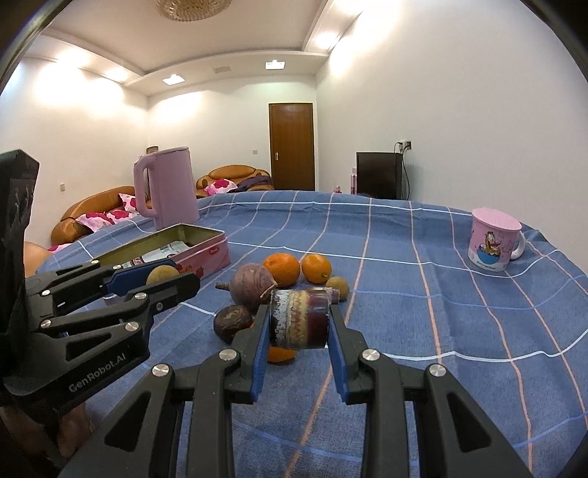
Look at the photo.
how far apart pixel (457, 196) and pixel (199, 97)
A. 298.1 centimetres B. 467.5 centimetres C. 733.1 centimetres

B. 467.5 centimetres

how far apart pixel (140, 371) and pixel (455, 368)
A. 41.7 centimetres B. 25.5 centimetres

B. 25.5 centimetres

how far apart pixel (182, 123) and pixel (344, 305)
A. 489.0 centimetres B. 279.5 centimetres C. 159.8 centimetres D. 855.4 centimetres

A. 489.0 centimetres

